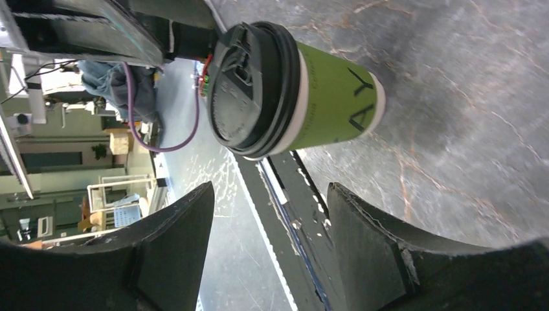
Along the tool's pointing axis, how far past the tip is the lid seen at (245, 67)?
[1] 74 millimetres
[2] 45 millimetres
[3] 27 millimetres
[1] 74 millimetres
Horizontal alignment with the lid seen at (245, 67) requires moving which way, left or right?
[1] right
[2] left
[2] left
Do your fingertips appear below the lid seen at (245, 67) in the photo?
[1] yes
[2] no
[1] yes
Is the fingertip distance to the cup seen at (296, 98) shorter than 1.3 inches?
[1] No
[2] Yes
[1] No
